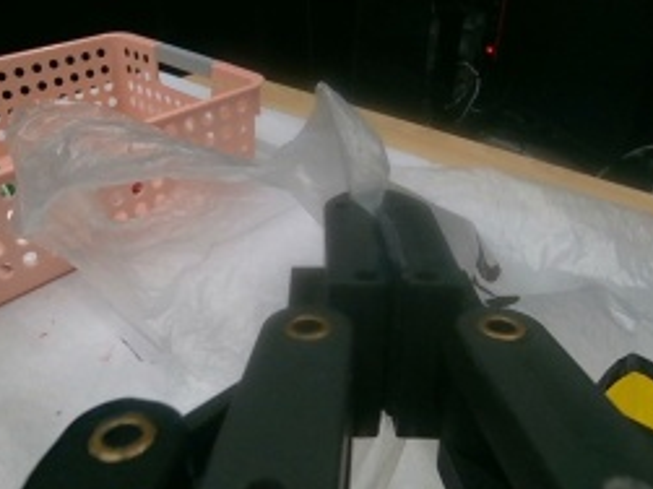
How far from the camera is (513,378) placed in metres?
0.063

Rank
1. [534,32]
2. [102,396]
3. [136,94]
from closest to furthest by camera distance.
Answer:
[102,396] → [136,94] → [534,32]

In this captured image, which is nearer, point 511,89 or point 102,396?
point 102,396

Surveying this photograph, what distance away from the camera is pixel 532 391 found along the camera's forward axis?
0.199 feet

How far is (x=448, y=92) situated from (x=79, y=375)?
181.4cm

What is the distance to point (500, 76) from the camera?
1.933 meters

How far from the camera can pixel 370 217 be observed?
0.343 ft

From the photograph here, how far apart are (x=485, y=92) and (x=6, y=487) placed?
1971 millimetres

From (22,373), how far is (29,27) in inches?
38.20

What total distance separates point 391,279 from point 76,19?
1232 millimetres

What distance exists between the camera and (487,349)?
0.223 ft

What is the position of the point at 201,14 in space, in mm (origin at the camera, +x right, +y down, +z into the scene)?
(-309, -570, 1375)

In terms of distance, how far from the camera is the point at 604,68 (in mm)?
1606

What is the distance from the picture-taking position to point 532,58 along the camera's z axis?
182.1 cm

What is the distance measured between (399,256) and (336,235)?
0.042ft

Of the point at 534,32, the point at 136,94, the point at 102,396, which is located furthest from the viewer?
the point at 534,32

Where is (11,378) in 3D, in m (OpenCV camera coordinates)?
(-0.156, 0.066, 0.282)

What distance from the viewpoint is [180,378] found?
28.2 cm

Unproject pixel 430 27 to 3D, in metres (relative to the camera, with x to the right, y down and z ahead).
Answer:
(0.312, -0.650, 1.664)

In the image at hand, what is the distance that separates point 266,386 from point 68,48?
1.696ft

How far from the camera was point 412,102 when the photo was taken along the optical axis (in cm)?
174.6

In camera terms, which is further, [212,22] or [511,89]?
[511,89]

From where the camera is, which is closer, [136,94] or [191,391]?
[191,391]
